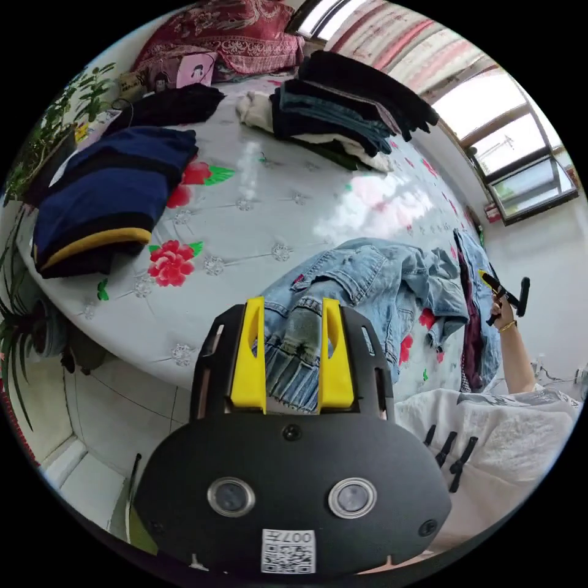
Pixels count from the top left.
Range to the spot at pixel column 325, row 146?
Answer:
408 mm
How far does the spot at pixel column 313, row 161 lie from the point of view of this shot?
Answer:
404 mm
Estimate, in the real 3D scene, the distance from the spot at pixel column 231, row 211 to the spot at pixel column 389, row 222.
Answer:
468 mm
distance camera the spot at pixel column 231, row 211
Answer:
290 mm
